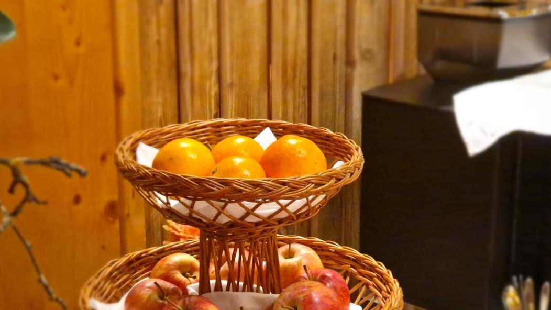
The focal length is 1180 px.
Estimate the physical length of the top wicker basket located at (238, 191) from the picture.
approximately 0.227 m
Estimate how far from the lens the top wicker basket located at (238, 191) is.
approximately 1.101 m
